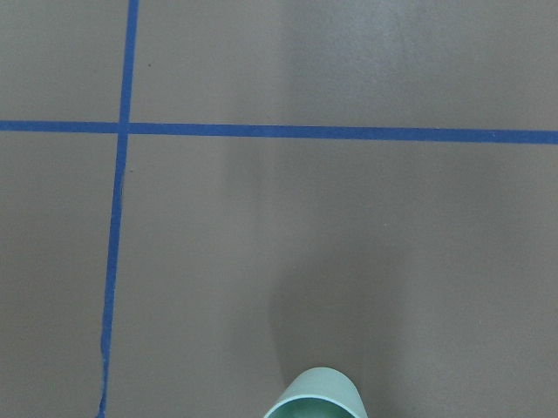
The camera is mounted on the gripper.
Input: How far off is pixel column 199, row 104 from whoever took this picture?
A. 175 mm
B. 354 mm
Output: B
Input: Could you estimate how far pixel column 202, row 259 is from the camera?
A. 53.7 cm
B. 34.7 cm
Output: B
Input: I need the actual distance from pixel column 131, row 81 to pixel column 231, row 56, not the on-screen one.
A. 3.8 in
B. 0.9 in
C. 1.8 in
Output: A
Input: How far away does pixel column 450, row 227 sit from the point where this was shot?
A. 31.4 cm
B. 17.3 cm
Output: A
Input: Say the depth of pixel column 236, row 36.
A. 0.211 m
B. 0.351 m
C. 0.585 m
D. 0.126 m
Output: B
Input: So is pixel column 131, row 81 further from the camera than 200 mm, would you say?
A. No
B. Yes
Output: B
